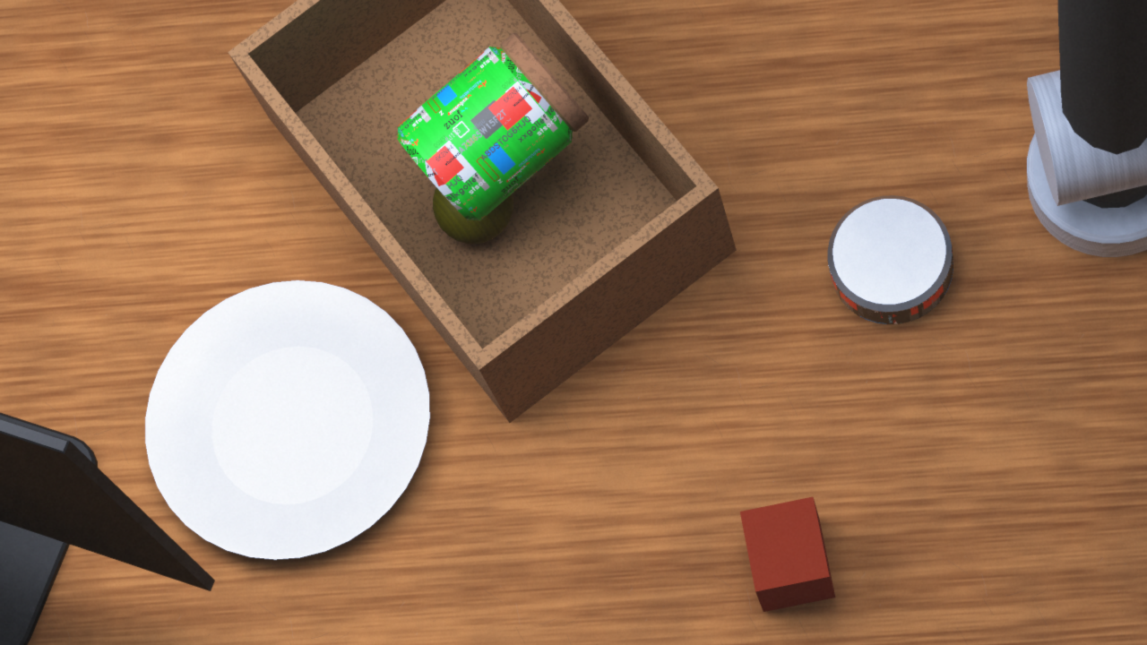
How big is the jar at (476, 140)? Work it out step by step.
True size ~ 10.7 cm
Edges: (431, 179), (552, 75)
Apparent size = sqrt((552 - 431)**2 + (179 - 75)**2) = 160 px
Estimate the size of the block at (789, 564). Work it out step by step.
True size ~ 7.1 cm
Edges: (777, 504), (797, 604)
Apparent size = sqrt((797 - 777)**2 + (604 - 504)**2) = 102 px
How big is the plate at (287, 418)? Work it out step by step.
True size ~ 20.2 cm
Edges: (179, 516), (395, 322)
Apparent size = sqrt((395 - 179)**2 + (516 - 322)**2) = 290 px
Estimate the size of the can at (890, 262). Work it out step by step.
True size ~ 8.9 cm
Edges: (890, 195), (890, 323)
Apparent size = 323 - 195 = 128 px
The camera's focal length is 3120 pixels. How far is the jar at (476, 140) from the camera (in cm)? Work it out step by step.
Distance from the camera = focal length * true size / apparent size = 3120 * 10.7 / 160 = 208.7 cm
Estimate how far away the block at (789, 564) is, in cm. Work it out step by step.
Distance from the camera = focal length * true size / apparent size = 3120 * 7.1 / 102 = 217.2 cm
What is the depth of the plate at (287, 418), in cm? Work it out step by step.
Distance from the camera = focal length * true size / apparent size = 3120 * 20.2 / 290 = 217.3 cm
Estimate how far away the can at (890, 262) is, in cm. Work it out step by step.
Distance from the camera = focal length * true size / apparent size = 3120 * 8.9 / 128 = 216.9 cm
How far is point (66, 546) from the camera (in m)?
2.180
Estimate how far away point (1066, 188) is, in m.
2.041
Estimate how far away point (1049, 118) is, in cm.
202.6
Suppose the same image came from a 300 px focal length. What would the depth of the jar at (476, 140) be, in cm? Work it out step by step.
Distance from the camera = focal length * true size / apparent size = 300 * 10.7 / 160 = 20.1 cm
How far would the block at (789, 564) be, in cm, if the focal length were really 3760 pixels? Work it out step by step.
Distance from the camera = focal length * true size / apparent size = 3760 * 7.1 / 102 = 261.7 cm
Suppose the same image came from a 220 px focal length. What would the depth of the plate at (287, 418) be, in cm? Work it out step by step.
Distance from the camera = focal length * true size / apparent size = 220 * 20.2 / 290 = 15.3 cm
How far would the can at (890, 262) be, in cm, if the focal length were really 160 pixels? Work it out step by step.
Distance from the camera = focal length * true size / apparent size = 160 * 8.9 / 128 = 11.1 cm
